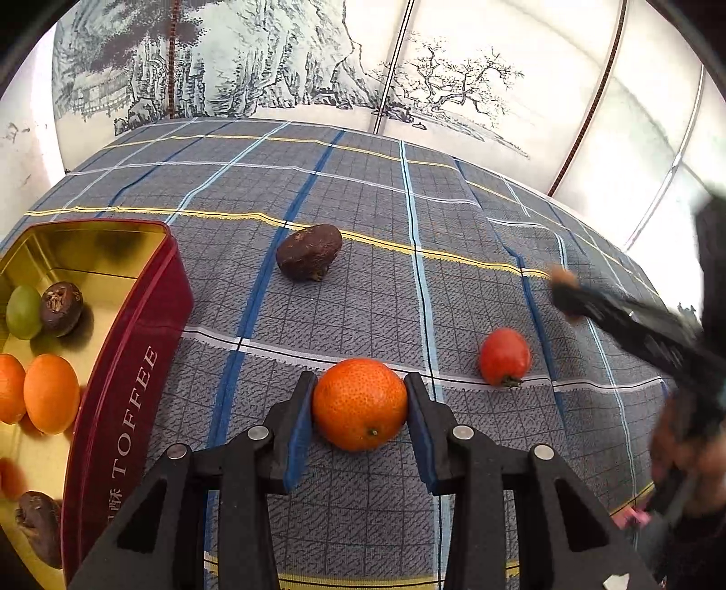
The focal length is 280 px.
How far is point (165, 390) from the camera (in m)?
0.11
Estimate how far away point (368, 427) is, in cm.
9.5
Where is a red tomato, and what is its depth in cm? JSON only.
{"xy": [505, 359], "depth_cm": 13.6}
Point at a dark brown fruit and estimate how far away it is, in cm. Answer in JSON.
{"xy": [306, 254], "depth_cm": 15.4}
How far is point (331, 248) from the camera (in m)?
0.16
